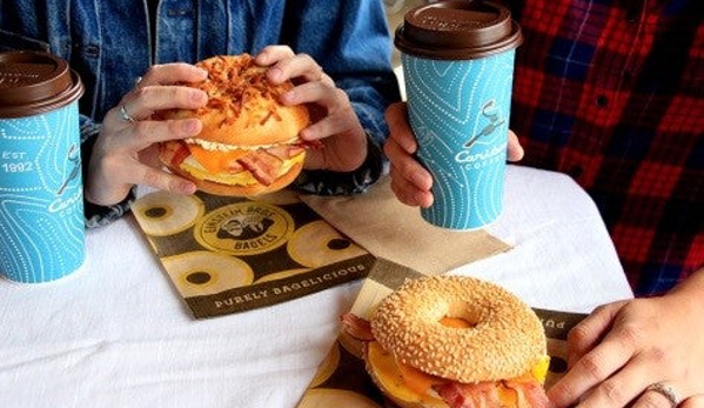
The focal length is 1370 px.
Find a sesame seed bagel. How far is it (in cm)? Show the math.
Position in the image: (457, 347)
Edges: (373, 314), (544, 345)
Size in pixels = √((544 − 373)² + (345 − 314)²) = 174 px
Real size ≈ 10.8 cm
Depth = focal length × real size ÷ size in pixels = 1370 × 10.8 ÷ 174 = 85.0 cm
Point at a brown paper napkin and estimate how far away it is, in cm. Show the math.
Position in the image: (246, 251)
Edges: (145, 234), (370, 265)
Size in pixels = √((370 − 145)² + (265 − 234)²) = 227 px
Real size ≈ 16.4 cm
Depth = focal length × real size ÷ size in pixels = 1370 × 16.4 ÷ 227 = 99.0 cm
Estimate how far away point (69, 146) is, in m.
0.91
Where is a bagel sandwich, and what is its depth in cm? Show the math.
Position in the image: (239, 132)
Edges: (225, 194), (253, 58)
Size in pixels = √((253 − 225)² + (194 − 58)²) = 139 px
Real size ≈ 9.8 cm
Depth = focal length × real size ÷ size in pixels = 1370 × 9.8 ÷ 139 = 96.6 cm
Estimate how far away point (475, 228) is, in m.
0.98
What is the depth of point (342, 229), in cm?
100.4
